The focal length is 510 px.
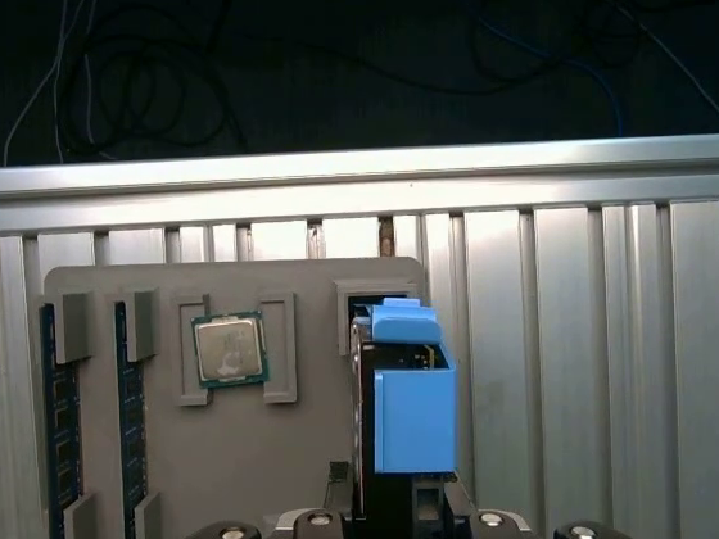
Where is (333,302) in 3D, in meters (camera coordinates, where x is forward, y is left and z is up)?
(0.277, 0.014, -0.018)

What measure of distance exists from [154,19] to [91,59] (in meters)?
0.163

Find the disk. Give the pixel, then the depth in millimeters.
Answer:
[414,417], 120 millimeters

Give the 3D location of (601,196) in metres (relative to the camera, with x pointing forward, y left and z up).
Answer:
(0.289, -0.138, 0.041)

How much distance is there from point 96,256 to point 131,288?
33 mm

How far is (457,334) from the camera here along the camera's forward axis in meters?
0.287

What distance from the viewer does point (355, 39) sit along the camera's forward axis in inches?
44.30

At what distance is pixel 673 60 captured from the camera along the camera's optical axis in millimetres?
1143

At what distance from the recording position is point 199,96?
111.9cm

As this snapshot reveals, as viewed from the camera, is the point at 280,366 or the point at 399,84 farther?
the point at 399,84

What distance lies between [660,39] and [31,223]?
4.306ft

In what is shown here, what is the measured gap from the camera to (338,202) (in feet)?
0.945

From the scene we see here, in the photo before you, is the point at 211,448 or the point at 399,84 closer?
the point at 211,448

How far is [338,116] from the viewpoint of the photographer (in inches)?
44.15

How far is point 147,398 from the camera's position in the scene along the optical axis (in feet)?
0.903

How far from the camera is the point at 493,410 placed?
0.287 m

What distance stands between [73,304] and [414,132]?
95.8 cm

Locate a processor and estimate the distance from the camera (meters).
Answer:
(227, 349), 0.264 meters

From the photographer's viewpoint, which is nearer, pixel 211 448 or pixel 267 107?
pixel 211 448
